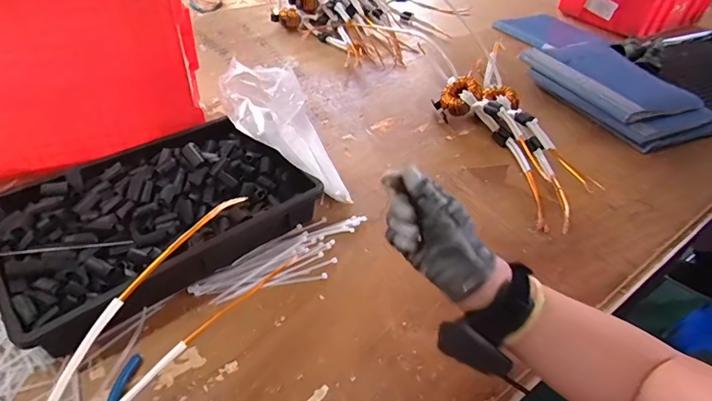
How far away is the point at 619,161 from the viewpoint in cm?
78.3

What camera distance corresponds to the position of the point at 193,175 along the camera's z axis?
0.601m

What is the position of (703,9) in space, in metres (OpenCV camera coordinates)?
(1.105, -0.608, 1.317)

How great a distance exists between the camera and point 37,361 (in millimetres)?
426

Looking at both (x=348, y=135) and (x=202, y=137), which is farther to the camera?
(x=348, y=135)

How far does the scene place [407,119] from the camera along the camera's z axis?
832mm

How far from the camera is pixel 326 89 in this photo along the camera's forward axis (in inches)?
35.36

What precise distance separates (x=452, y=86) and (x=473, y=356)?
585 mm

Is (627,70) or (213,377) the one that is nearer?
(213,377)

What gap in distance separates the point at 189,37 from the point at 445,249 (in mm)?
564

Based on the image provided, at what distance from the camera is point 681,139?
806mm

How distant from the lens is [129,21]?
55.6 centimetres

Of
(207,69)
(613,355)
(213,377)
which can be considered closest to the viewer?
(613,355)

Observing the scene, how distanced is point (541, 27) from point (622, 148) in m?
0.596

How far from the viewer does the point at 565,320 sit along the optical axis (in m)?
0.388

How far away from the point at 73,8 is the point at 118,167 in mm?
206

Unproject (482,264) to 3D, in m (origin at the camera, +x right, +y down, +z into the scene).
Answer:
(0.116, 0.059, 0.380)

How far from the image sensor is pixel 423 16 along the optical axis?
1181mm

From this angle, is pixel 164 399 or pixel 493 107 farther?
pixel 493 107

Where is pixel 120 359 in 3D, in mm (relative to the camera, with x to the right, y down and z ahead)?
(-251, 169, 440)

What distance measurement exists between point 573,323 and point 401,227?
18.4cm

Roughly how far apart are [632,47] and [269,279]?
1.039 m

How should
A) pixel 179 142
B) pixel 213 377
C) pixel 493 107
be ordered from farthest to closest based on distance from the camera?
pixel 493 107 → pixel 179 142 → pixel 213 377
